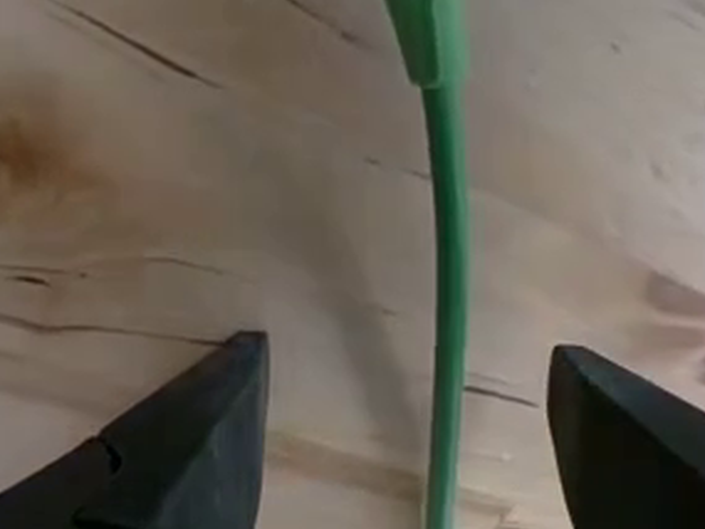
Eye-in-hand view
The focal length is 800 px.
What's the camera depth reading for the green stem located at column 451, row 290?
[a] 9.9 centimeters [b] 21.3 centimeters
a
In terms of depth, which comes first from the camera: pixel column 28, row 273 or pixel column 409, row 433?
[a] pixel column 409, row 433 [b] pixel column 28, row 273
b
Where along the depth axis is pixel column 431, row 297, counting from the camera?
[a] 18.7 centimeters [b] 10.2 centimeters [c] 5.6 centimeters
b
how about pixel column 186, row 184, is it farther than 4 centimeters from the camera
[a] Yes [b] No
a
